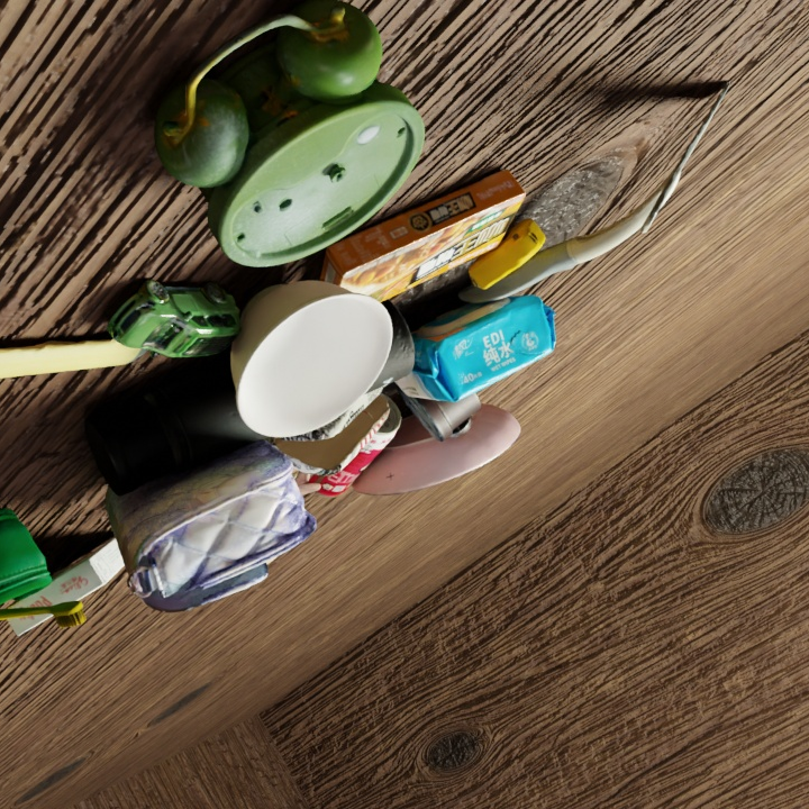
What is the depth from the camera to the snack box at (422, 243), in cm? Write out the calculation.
Edge pixels: (321, 278), (524, 190)
Real size parallel to the image plane: about 15.8 cm
Size in pixels = sqrt((524 - 321)^2 + (278 - 190)^2) = 221 px
Focal length: about 1030 px
Distance = focal length * real size / size in pixels = 1030 * 15.8 / 221 = 73.6 cm
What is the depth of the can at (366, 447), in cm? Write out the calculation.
Edge pixels: (396, 405), (309, 494)
Real size parallel to the image plane: about 12.7 cm
Size in pixels = sqrt((396 - 309)^2 + (494 - 405)^2) = 124 px
Distance = focal length * real size / size in pixels = 1030 * 12.7 / 124 = 105.5 cm
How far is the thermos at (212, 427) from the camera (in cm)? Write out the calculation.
Edge pixels: (90, 452), (412, 354)
Real size parallel to the image plane: about 25.0 cm
Size in pixels = sqrt((412 - 90)^2 + (452 - 354)^2) = 337 px
Distance = focal length * real size / size in pixels = 1030 * 25.0 / 337 = 76.4 cm
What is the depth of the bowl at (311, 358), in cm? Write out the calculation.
Edge pixels: (230, 352), (389, 352)
Real size parallel to the image plane: about 10.7 cm
Size in pixels = 389 - 230 = 159 px
Distance = focal length * real size / size in pixels = 1030 * 10.7 / 159 = 69.3 cm
